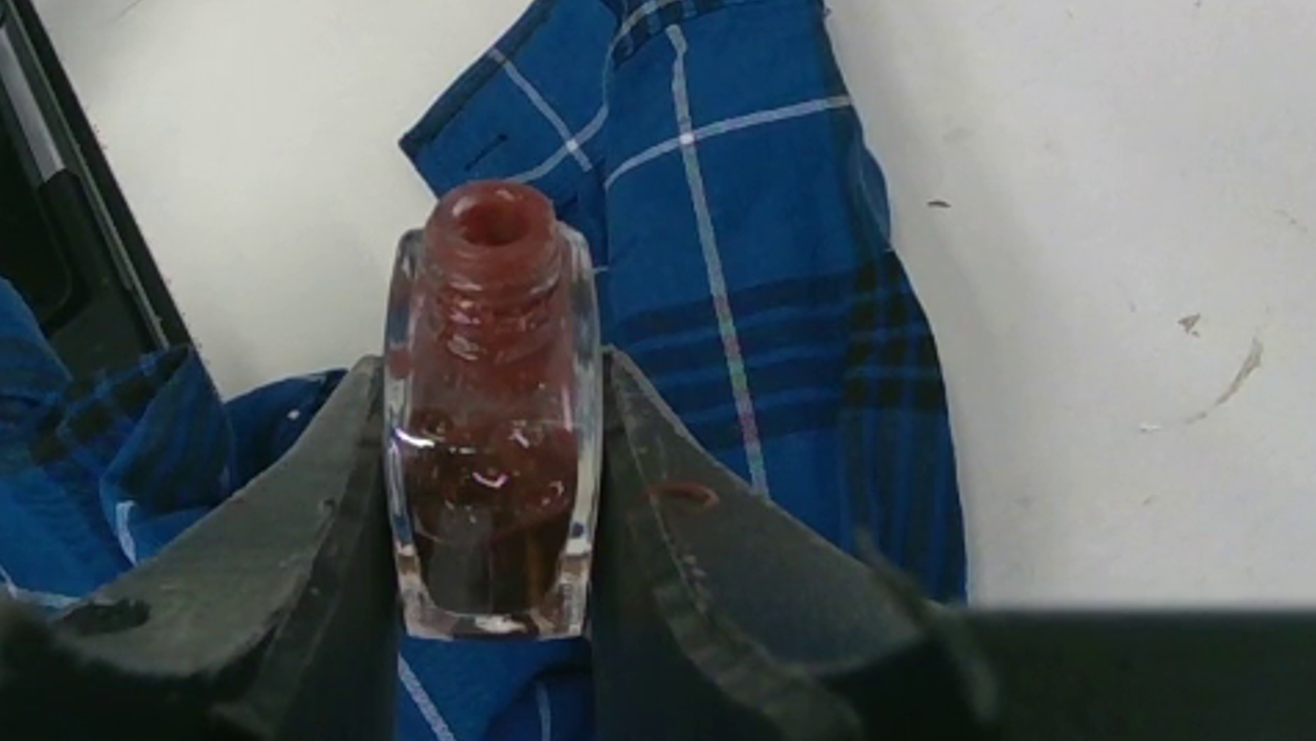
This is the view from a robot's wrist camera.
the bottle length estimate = 46 millimeters
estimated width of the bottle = 21 millimeters
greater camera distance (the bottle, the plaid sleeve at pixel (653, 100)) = the plaid sleeve
